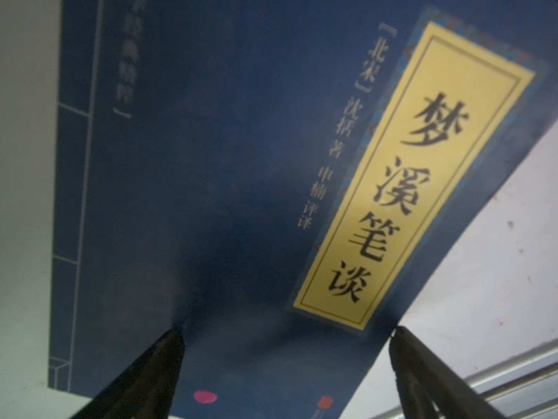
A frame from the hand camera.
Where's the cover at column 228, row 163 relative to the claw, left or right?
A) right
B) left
B
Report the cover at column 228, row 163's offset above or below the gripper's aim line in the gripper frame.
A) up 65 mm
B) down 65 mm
A
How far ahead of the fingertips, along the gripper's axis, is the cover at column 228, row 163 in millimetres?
14 mm.
